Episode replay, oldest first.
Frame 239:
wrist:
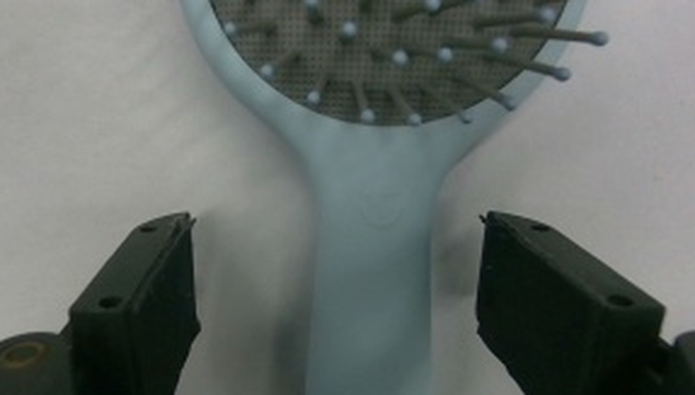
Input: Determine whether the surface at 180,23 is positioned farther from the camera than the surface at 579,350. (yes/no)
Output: yes
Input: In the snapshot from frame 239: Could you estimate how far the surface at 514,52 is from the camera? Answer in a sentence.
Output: It's about 87 millimeters away.
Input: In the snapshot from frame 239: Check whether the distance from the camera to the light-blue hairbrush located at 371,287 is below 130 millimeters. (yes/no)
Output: yes
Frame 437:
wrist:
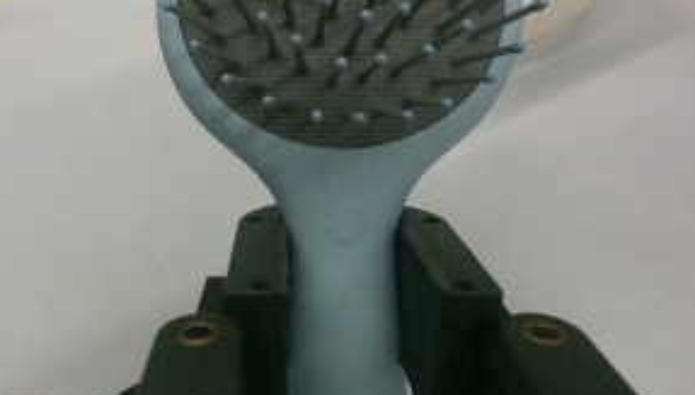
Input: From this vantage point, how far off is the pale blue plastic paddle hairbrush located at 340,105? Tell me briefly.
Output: About 92 millimeters from the camera.
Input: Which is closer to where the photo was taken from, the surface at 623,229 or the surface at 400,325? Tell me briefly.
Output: Looks like the surface at 400,325.
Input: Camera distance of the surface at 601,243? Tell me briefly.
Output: Depth: 219 millimeters.
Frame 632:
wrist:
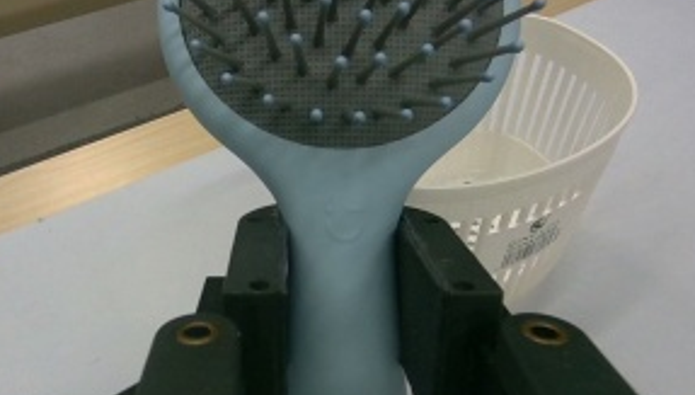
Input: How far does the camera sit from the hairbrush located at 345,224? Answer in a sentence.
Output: I'd estimate 89 millimeters.
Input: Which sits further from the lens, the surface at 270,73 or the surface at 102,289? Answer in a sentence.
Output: That would be the surface at 102,289.
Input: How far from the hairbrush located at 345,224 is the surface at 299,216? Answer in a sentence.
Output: It's about 8 millimeters.
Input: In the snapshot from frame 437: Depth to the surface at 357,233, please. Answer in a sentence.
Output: I'd say 92 millimeters.
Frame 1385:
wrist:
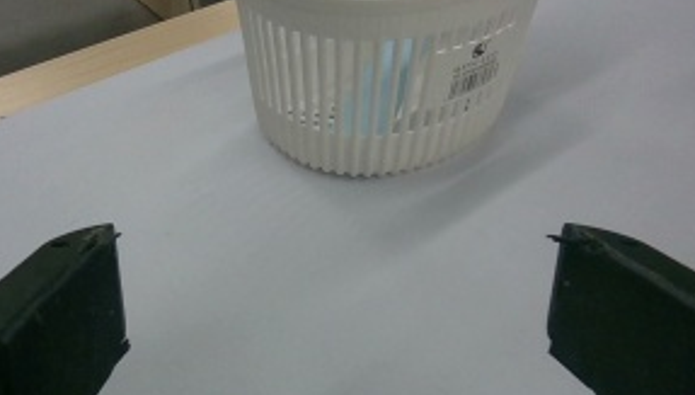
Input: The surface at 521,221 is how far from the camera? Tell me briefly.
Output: Maybe 269 millimeters.
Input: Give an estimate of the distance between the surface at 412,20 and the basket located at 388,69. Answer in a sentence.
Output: It comes to 23 millimeters.
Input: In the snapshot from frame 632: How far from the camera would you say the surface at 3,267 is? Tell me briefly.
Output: Maybe 293 millimeters.
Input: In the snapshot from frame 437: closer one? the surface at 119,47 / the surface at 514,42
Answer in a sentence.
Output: That would be the surface at 514,42.
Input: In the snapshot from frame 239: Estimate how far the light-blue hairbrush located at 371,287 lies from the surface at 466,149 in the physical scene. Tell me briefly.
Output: 28 millimeters or so.
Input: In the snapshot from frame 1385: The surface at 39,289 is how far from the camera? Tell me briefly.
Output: About 69 millimeters from the camera.
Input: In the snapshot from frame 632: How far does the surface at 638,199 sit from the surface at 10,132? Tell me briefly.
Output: Best guess: 1788 millimeters.
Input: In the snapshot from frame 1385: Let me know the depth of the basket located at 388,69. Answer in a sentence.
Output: The basket located at 388,69 sits about 232 millimeters away.
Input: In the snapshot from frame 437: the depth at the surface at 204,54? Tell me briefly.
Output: 89 millimeters from the camera.
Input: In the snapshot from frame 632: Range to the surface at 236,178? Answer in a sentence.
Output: I'd estimate 354 millimeters.
